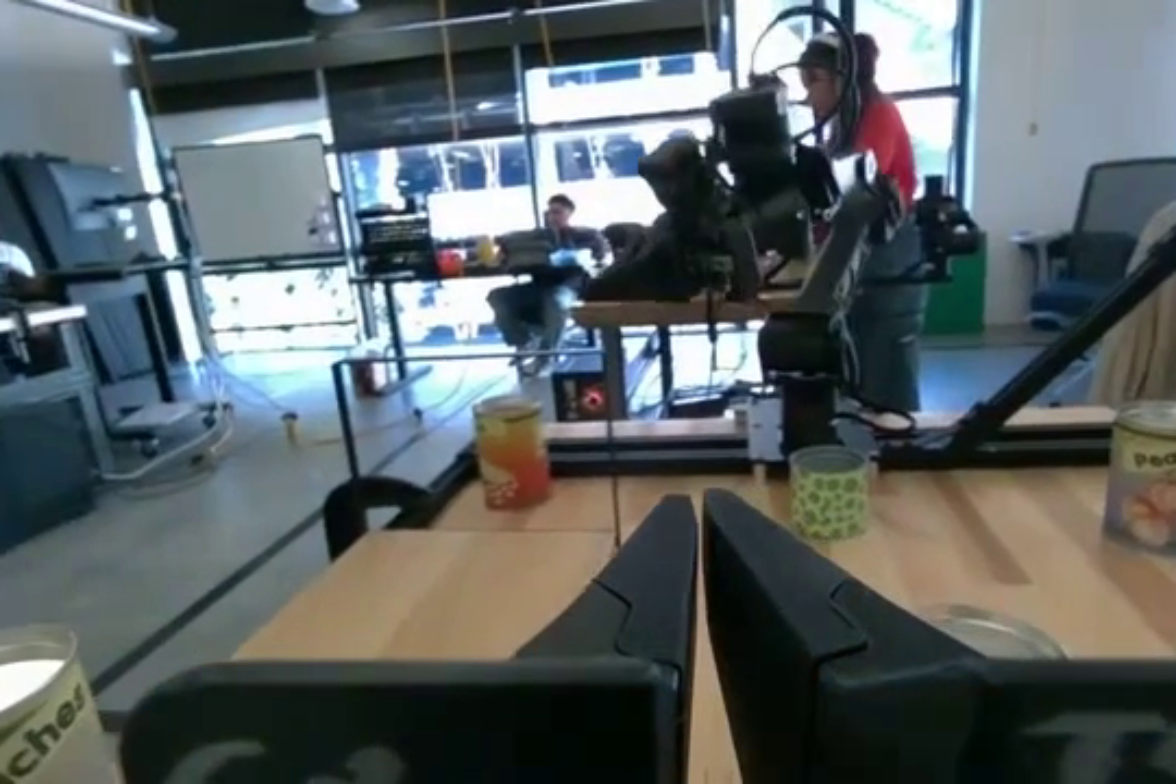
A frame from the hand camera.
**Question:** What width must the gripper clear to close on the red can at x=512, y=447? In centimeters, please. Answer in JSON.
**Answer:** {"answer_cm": 6.3}

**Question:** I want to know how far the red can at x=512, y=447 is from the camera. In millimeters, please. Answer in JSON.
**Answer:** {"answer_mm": 655}

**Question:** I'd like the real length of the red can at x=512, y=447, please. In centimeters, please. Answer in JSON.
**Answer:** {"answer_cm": 10.6}

